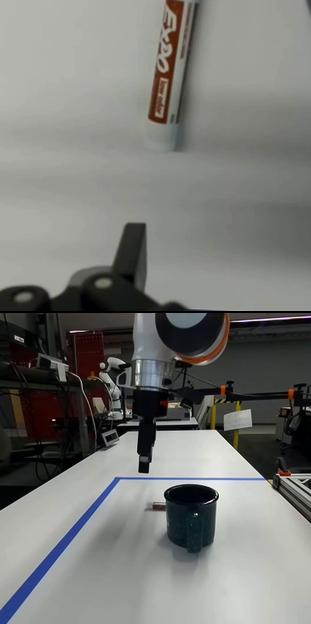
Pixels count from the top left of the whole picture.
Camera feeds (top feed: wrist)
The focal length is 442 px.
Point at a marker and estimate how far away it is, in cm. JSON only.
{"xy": [172, 62], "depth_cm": 23.4}
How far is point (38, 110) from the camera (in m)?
0.256
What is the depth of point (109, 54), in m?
0.242
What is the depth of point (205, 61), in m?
0.245
